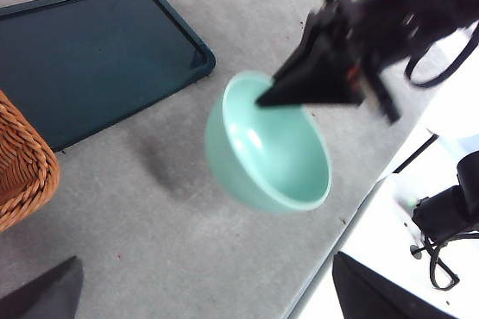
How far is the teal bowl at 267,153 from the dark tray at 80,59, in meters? 0.220 meters or so.
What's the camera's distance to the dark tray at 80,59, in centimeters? It's roughly 41.7 centimeters from the lens.
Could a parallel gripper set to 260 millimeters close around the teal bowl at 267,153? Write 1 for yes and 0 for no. 1
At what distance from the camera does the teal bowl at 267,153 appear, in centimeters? I'd estimate 39.5 centimeters.
